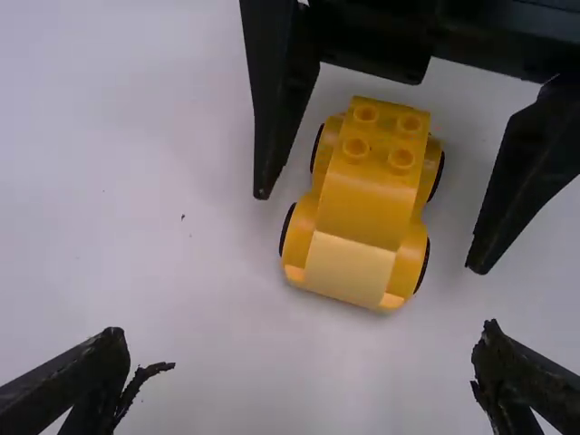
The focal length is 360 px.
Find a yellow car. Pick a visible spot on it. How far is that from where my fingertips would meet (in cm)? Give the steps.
Where the fingertips would meet: pixel (299, 349), depth ~ 9.5 cm
Yellow car: pixel (355, 240), depth ~ 13.3 cm
Ahead = object depth - fingertip depth = 13.3 - 9.5 = 3.8 cm
Right of the fingertips ~ 2.1 cm
Down from the fingertips ~ -2.7 cm
Distance = sqrt(ahead**2 + right**2 + down**2) = sqrt(3.8**2 + 2.1**2 + (-2.7)**2) = 5.1 cm
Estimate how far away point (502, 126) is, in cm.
20.4
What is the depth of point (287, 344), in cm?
15.4
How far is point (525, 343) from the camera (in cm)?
15.2
